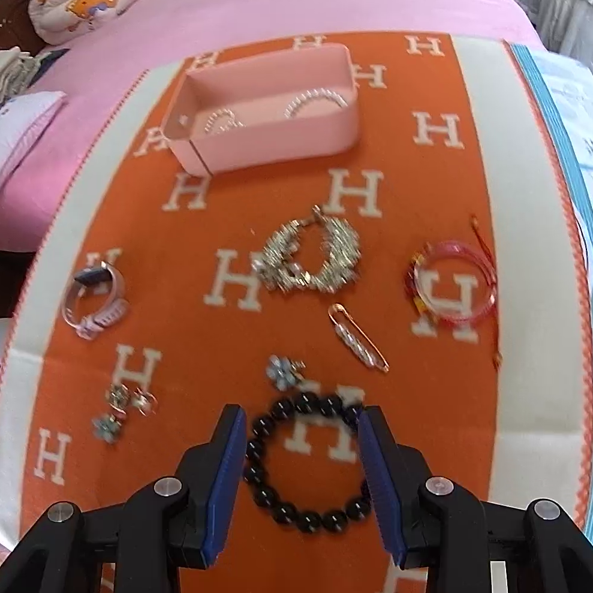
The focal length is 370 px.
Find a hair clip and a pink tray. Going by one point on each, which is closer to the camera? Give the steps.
Hair clip: at (358, 339), depth ≈ 24.3 cm
Pink tray: at (334, 138), depth ≈ 28.2 cm
Comparison: 24.3 < 28.2
Closer: hair clip
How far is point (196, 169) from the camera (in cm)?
31.5
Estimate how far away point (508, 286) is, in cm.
23.4
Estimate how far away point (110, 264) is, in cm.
31.0
